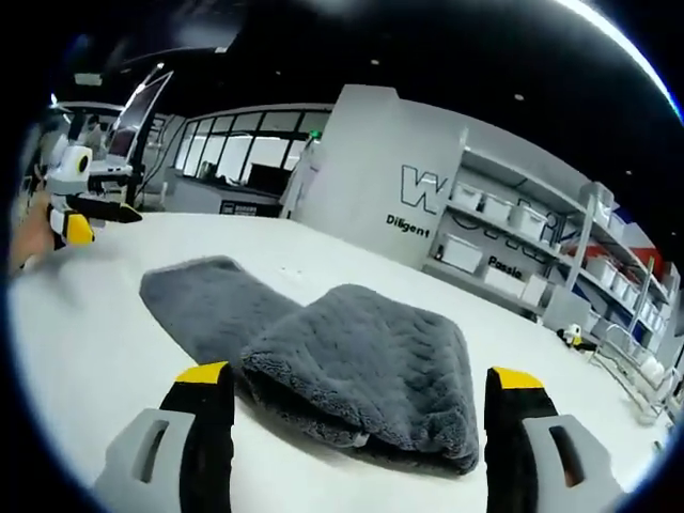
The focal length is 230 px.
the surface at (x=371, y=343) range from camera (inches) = 7.8
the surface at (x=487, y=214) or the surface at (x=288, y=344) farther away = surface at (x=487, y=214)
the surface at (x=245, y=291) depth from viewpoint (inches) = 10.9
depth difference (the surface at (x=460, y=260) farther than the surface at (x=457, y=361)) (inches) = 72.2
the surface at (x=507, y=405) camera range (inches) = 2.5
